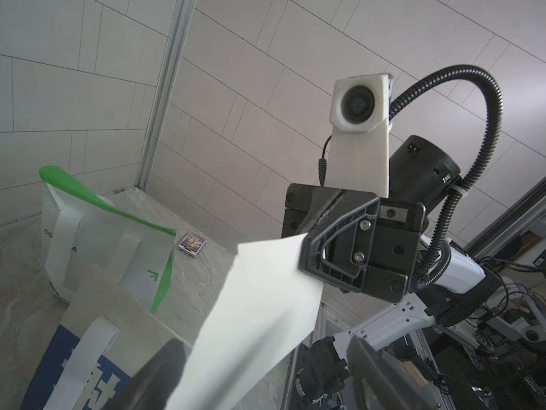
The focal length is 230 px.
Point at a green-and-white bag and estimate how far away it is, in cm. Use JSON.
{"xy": [91, 226], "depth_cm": 33.7}
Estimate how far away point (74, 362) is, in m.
0.231
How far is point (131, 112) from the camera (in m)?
0.665
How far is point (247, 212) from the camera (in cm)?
78.4
